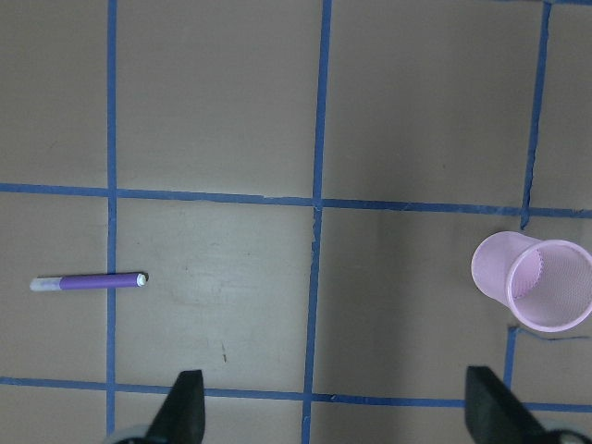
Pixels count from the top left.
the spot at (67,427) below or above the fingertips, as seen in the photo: below
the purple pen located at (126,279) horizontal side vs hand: left
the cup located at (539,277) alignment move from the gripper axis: 10.6 inches right; 1.6 inches down
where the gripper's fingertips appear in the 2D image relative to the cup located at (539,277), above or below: below
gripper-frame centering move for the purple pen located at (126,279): 8.4 inches left; 1.7 inches down
